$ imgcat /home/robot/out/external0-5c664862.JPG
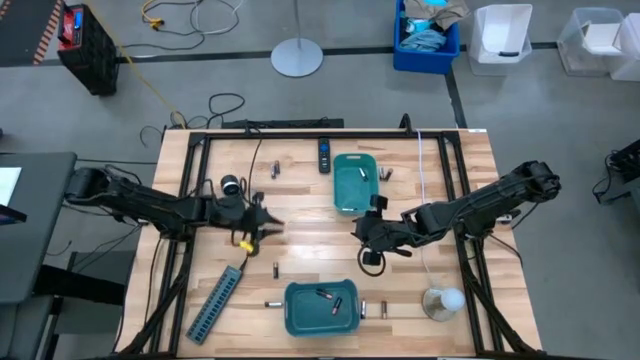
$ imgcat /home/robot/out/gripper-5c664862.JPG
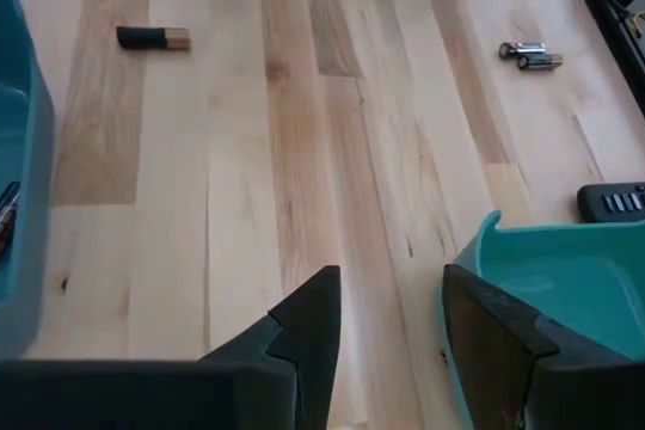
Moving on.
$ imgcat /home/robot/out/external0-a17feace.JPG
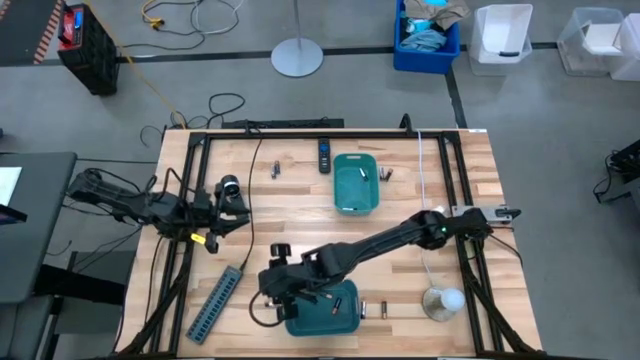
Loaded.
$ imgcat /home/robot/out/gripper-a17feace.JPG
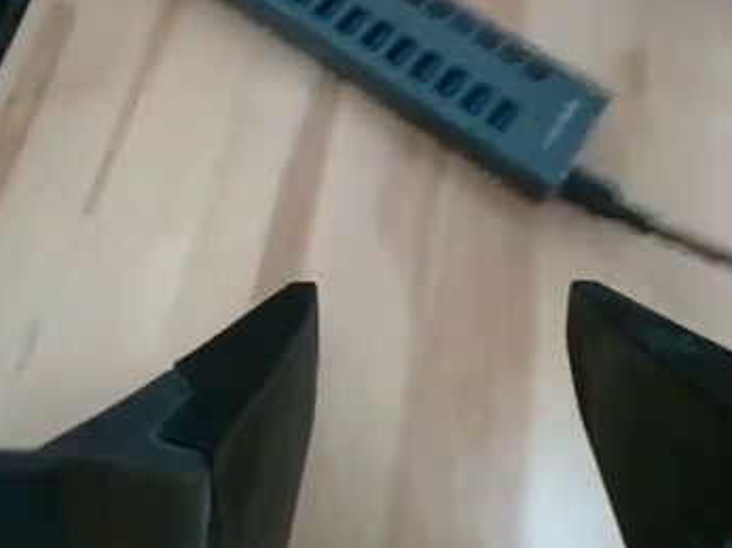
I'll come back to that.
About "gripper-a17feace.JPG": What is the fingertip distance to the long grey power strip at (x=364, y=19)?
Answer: approximately 197 millimeters
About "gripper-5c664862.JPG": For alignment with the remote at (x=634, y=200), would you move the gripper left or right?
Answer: right
